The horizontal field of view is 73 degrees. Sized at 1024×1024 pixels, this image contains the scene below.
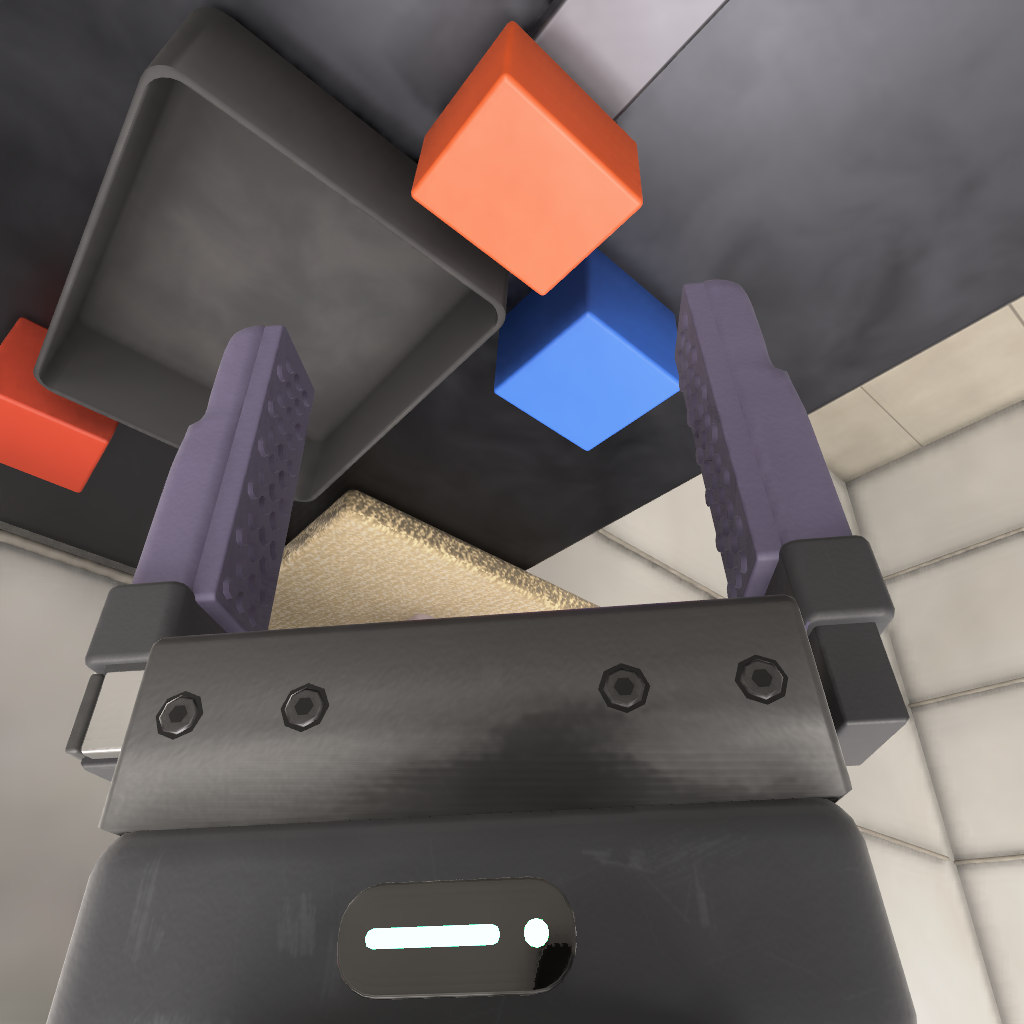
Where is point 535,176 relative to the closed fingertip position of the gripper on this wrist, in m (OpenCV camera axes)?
(0.012, -0.075, 0.093)

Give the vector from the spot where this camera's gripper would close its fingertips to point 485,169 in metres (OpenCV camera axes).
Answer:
(-0.004, -0.077, 0.092)

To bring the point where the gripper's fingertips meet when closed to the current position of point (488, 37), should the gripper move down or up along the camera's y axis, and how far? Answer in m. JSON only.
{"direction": "up", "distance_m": 0.132}

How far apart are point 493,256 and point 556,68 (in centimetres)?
6.1

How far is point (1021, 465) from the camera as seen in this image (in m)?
1.499

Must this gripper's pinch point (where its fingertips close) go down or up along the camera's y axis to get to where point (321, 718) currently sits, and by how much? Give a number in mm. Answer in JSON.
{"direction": "down", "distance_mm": 52}

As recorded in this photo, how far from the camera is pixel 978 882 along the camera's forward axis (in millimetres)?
1260

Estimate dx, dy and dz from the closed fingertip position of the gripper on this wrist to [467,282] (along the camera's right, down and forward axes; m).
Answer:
(-0.012, -0.055, 0.134)

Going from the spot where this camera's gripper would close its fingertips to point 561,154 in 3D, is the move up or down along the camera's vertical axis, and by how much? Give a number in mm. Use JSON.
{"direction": "up", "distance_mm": 79}

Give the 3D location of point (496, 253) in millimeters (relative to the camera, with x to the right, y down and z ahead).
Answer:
(-5, -91, 243)

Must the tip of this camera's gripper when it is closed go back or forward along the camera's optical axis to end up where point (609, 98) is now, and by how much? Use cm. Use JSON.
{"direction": "forward", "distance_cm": 11.5}

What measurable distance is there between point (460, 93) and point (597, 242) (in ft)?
0.218

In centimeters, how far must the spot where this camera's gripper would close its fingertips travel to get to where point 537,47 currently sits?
15.2

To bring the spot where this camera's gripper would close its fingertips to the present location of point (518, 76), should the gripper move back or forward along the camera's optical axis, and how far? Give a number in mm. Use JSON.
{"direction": "forward", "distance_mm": 75}

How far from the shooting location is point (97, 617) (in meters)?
0.523

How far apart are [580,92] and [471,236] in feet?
0.192

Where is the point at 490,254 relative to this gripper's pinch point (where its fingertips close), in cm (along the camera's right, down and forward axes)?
(-0.3, -5.9, 11.7)

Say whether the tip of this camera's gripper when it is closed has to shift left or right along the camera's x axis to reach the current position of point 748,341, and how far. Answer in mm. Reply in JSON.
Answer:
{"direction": "right", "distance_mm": 41}

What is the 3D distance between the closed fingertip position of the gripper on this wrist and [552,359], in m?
0.168

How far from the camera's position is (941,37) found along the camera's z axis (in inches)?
9.12
